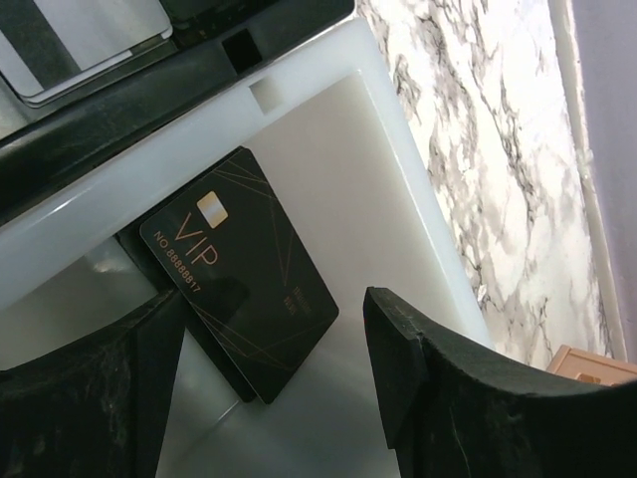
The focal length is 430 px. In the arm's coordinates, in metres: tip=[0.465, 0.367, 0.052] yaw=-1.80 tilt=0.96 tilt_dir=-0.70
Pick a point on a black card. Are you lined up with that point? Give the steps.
Black card: pixel (219, 236)
Spot straight below the gripper: (242, 285)
Error right in the picture ~ -0.010 m
Error up in the picture ~ 0.019 m
Picture right, in the arm's axes = (cos(yaw), sin(yaw)) = (cos(-1.80), sin(-1.80)) = (-0.227, -0.974)
Picture up, in the arm's axes = (-sin(yaw), cos(yaw)) = (0.974, -0.227)
Move = error right * picture right + error up * picture up = -0.010 * (-0.227, -0.974) + 0.019 * (0.974, -0.227) = (0.021, 0.005) m
Target = tip + move = (0.465, 0.367) + (0.021, 0.005) = (0.486, 0.372) m
Length of the move = sqrt(0.021**2 + 0.005**2) = 0.022 m
Lined up (within 0.02 m)? 0.022 >= 0.02, so no
